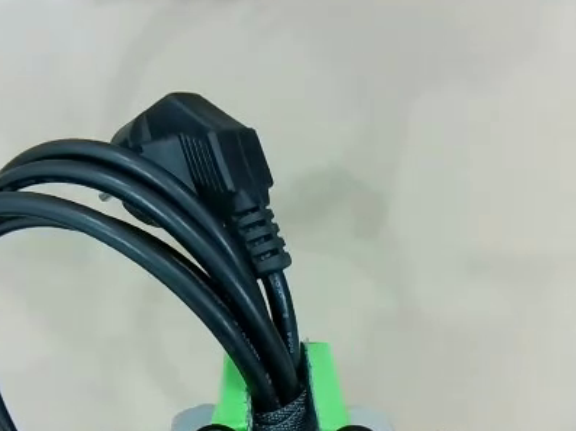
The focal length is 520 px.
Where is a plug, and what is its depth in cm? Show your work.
Location: (186, 135)
Opposite edges: (201, 200), (257, 139)
Span in pixels = √((257 - 201)² + (200 - 139)²) = 83 px
Actual span ≈ 2.1 cm
Distance = focal length × actual span / span in pixels = 520 × 2.1 / 83 = 13.2 cm
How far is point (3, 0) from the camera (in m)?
0.260
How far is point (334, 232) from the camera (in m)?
0.288
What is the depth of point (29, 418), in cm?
32.1
